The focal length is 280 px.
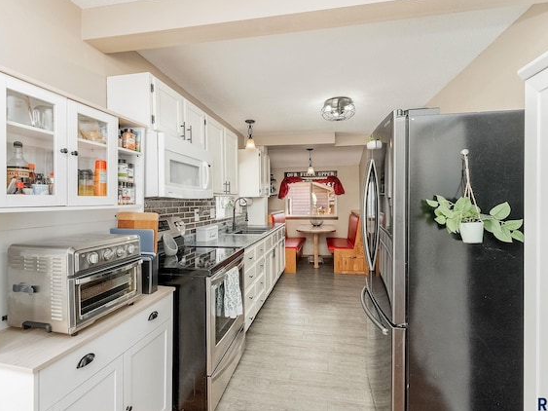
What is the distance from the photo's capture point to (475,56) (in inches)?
88.5

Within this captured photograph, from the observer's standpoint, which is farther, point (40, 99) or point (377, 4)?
point (377, 4)

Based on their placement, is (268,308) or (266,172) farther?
(266,172)

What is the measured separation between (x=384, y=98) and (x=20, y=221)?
329 cm

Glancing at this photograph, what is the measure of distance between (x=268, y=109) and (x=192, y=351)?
8.98ft

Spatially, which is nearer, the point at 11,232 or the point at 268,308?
the point at 11,232

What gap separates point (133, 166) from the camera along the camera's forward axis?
187cm

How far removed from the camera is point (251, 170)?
4340mm

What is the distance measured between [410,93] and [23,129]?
3.24m

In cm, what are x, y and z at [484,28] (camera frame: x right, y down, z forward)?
(139, -117, 189)

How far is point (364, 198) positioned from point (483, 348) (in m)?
1.07

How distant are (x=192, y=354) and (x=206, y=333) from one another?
173 mm

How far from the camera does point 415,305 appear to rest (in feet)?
4.79

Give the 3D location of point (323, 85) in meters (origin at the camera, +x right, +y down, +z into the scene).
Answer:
(0.48, -1.18, 2.76)

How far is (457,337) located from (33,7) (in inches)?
107

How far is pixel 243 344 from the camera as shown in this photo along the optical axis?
2529 millimetres

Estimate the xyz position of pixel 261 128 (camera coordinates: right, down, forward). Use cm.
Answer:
(-20, -120, 435)

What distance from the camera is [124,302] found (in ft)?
4.51

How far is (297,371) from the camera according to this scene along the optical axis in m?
2.28

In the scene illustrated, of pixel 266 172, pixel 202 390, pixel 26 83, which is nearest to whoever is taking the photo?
pixel 26 83

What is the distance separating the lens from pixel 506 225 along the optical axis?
4.36 ft

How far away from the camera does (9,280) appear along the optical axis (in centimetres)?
119

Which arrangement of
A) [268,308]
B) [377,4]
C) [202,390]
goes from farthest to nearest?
[268,308] > [202,390] > [377,4]
